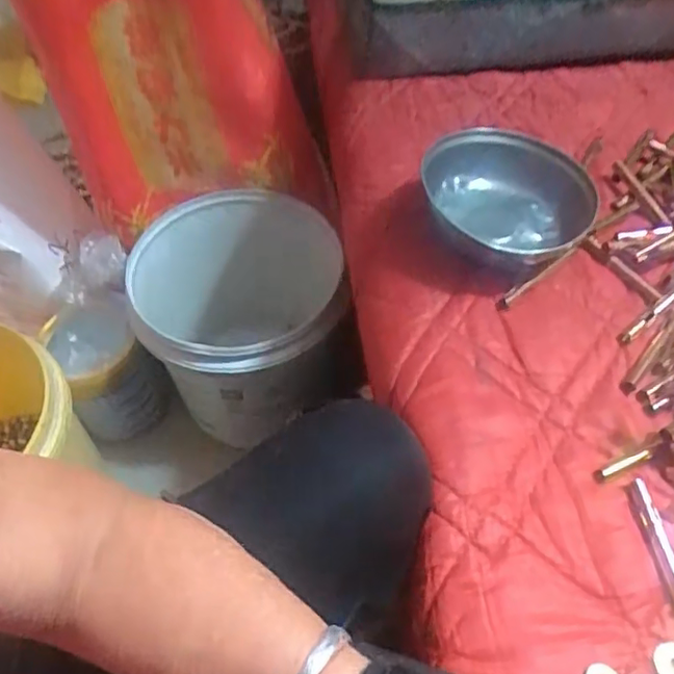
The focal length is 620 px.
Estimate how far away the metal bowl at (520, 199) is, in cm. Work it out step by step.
Endpoints: (425, 197), (598, 197)
Physical span ≈ 14.1 cm
Span in pixels = 598 - 425 = 173 px
Distance = focal length · physical span / span in pixels = 620 · 14.1 / 173 = 50.5 cm
